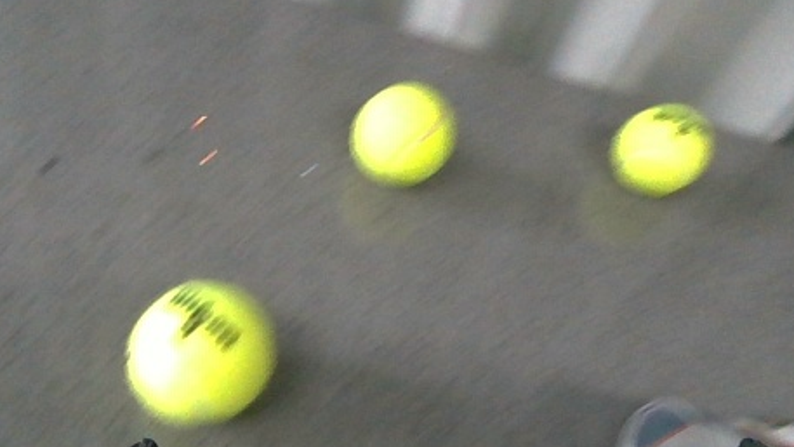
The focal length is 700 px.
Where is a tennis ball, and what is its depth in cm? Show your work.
Location: (198, 360)
Edges: (127, 353), (275, 353)
Span in the image = 275 − 127 = 148 px
Real span ≈ 7.0 cm
Distance = focal length × real span ÷ span in the image = 700 × 7.0 ÷ 148 = 33.1 cm
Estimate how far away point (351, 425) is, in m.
0.379
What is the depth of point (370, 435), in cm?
37.8
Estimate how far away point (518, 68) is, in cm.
63.0
